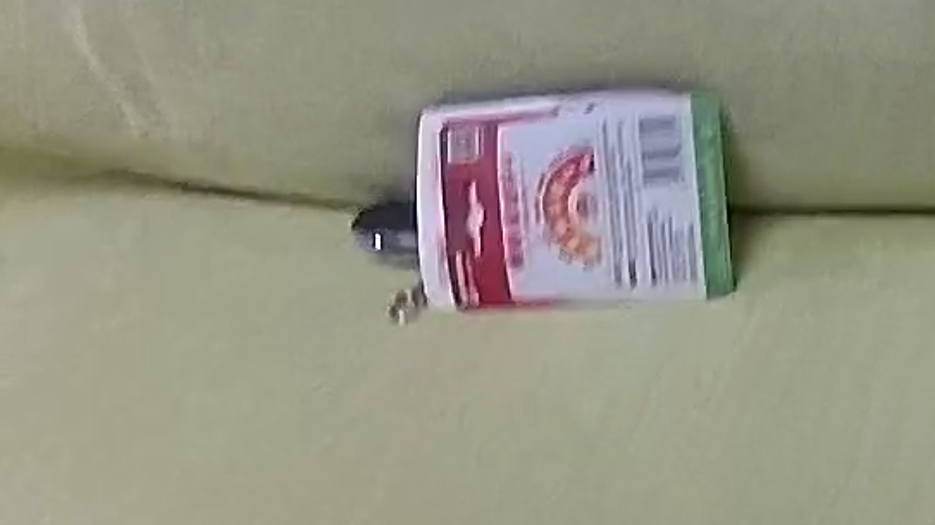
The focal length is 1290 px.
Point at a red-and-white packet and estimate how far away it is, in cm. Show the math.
Location: (543, 200)
Edge pixels: (417, 207), (723, 191)
Apparent size = sqrt((723 - 417)**2 + (207 - 191)**2) = 306 px
Actual size ~ 12.7 cm
Depth = focal length * actual size / apparent size = 1290 * 12.7 / 306 = 53.5 cm
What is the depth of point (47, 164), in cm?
67.4
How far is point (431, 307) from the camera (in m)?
0.542
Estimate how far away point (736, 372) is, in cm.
46.8
